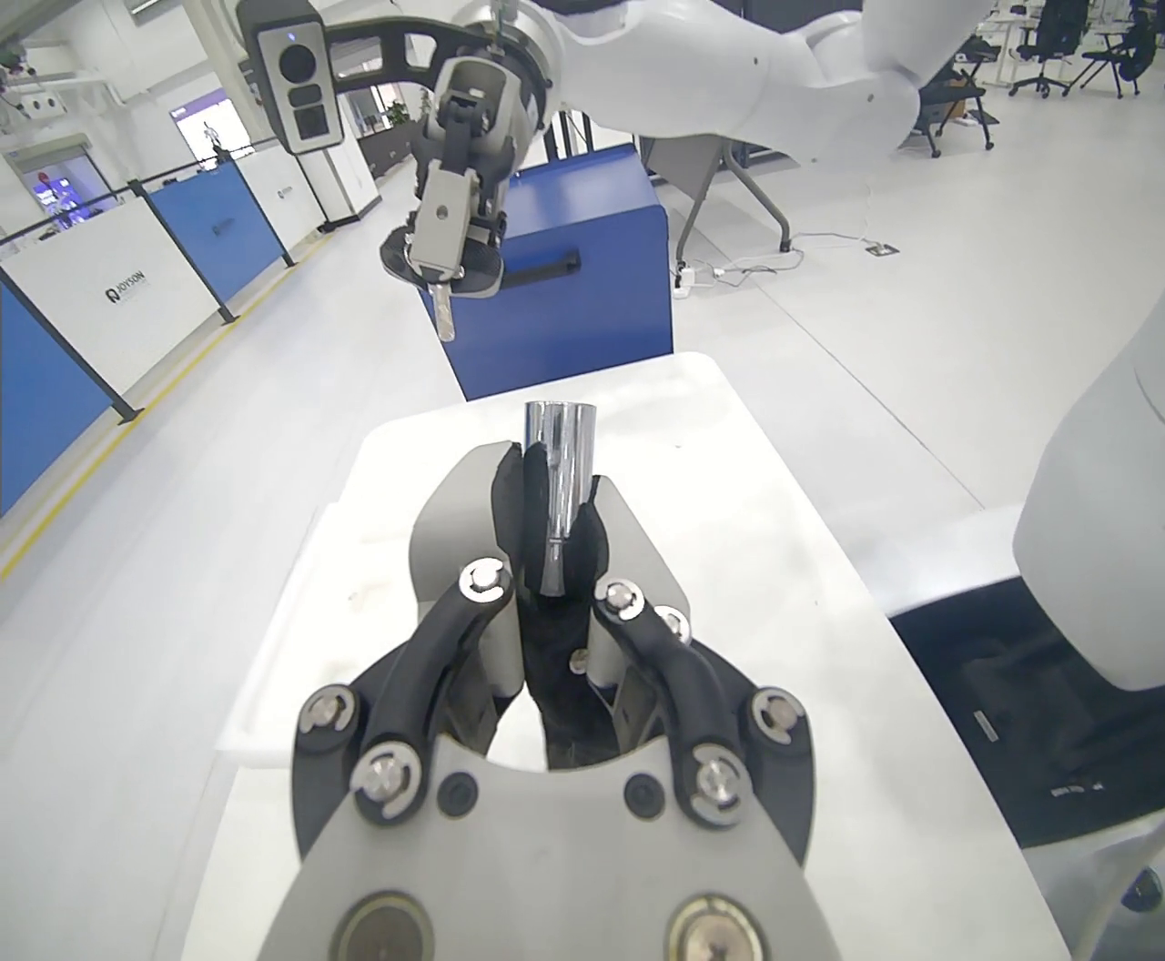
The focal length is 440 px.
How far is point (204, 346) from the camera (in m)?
3.431
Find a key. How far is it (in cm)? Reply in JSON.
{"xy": [441, 304], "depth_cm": 20.7}
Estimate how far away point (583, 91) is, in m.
0.275
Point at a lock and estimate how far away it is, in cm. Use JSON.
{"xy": [560, 456], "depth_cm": 11.5}
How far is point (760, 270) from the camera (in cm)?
219.0
